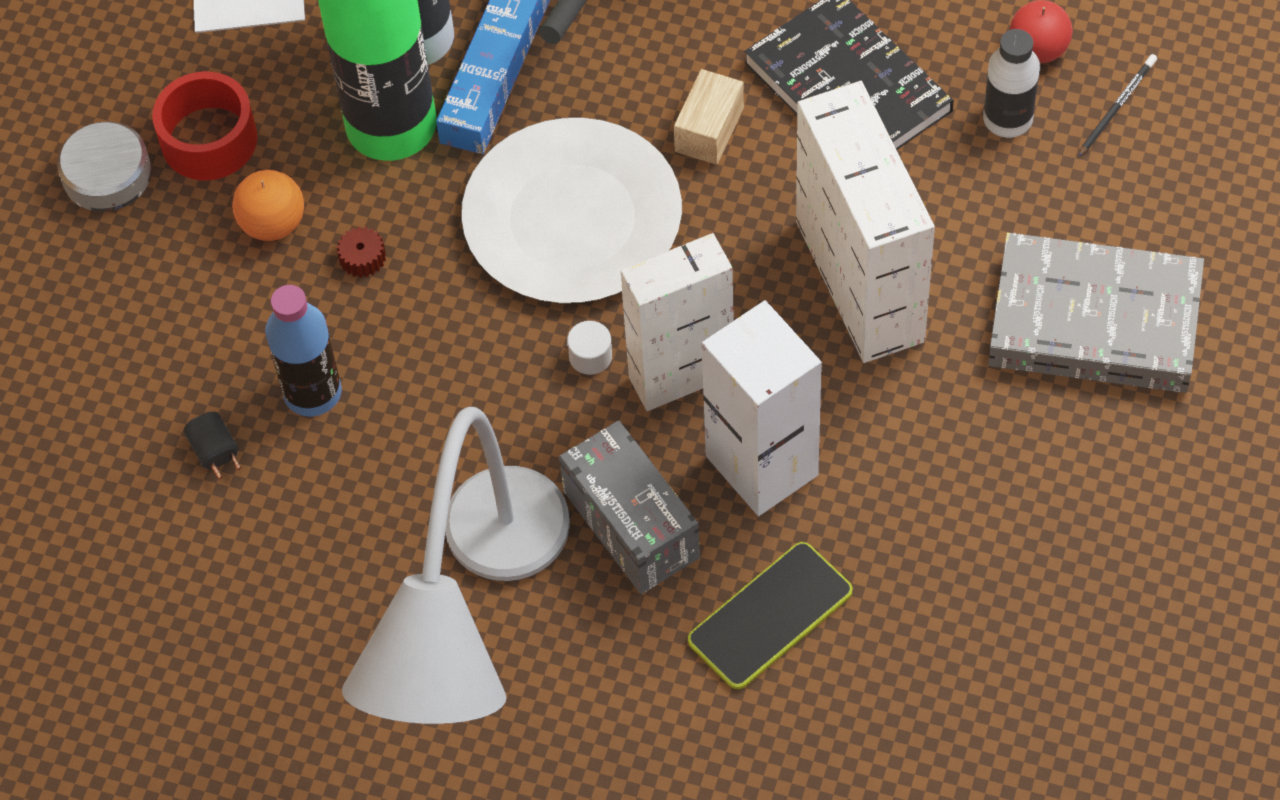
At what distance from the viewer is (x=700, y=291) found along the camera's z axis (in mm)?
2637

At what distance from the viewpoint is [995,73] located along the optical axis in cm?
283.6

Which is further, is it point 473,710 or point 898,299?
point 898,299

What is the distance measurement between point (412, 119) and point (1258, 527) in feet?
2.837

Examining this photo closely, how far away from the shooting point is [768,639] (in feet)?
8.686

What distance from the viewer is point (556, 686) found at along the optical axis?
2642mm

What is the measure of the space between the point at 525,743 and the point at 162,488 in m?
0.417

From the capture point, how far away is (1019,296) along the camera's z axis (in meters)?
2.778

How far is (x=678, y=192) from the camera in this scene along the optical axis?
9.407 ft

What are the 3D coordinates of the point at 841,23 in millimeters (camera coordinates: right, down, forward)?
(194, -363, 2954)

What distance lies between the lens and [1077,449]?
273.7 centimetres

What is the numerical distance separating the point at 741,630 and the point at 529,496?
226 mm

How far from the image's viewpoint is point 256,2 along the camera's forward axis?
9.889 ft

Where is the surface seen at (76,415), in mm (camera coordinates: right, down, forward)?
(-514, 14, 2793)

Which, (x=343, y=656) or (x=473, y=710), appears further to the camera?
(x=343, y=656)

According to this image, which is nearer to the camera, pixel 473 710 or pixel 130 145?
pixel 473 710

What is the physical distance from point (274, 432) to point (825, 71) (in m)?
0.632

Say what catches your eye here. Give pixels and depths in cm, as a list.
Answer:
- plate (570,208): 288.0 cm
